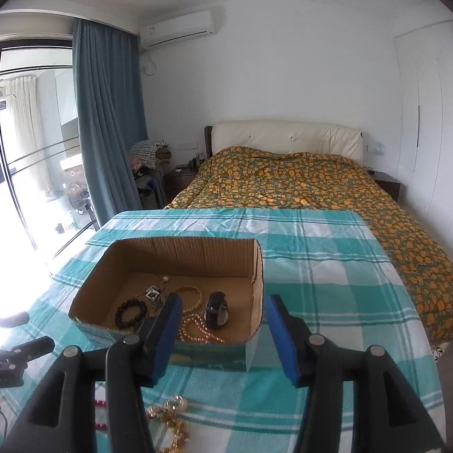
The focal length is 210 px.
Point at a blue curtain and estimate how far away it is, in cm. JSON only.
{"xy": [105, 122], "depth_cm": 143.3}
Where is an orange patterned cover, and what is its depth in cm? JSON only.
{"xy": [314, 188], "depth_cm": 154.8}
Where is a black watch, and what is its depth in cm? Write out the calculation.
Position in the image: (216, 310)
Opposite edges: (205, 310), (228, 310)
Apparent size = 228 − 205 = 23 px
Physical size ≈ 3.5 cm
Distance from the camera = focal length × physical size ÷ apparent size = 210 × 3.5 ÷ 23 = 32.0 cm
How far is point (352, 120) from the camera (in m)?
1.786
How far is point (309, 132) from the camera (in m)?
1.866
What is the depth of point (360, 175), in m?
1.686
